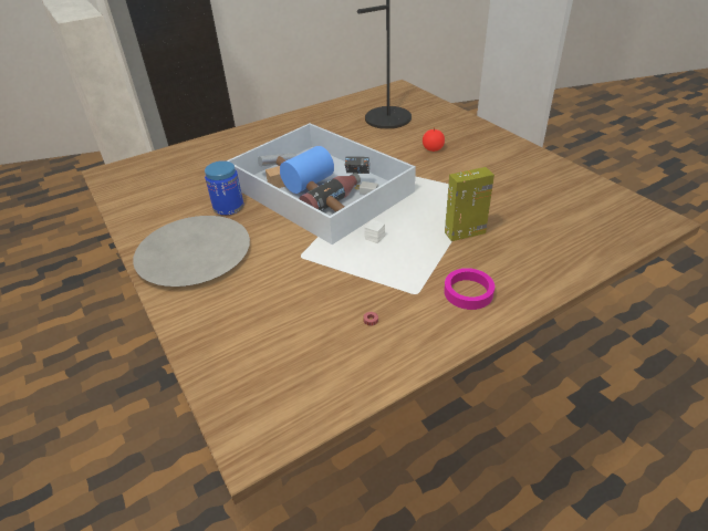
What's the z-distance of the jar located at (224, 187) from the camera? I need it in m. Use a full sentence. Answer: The jar located at (224, 187) lies at roughly 1.26 m from the camera.
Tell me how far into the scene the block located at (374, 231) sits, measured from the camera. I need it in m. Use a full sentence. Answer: The block located at (374, 231) has a depth from the camera of 1.19 m.
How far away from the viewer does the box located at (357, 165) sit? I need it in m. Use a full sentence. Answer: The box located at (357, 165) is at a depth of 1.33 m.
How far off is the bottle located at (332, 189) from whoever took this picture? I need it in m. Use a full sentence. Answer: The bottle located at (332, 189) sits 1.29 m from the camera.
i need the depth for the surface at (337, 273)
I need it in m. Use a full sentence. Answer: The distance from the camera to the surface at (337, 273) is 1.13 m.
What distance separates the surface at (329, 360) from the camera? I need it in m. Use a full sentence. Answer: The distance between the lens and the surface at (329, 360) is 0.95 m.
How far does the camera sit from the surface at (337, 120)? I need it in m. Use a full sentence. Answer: From where the picture was taken, the surface at (337, 120) is about 1.73 m away.
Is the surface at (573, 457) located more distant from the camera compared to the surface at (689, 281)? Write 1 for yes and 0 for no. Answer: 0
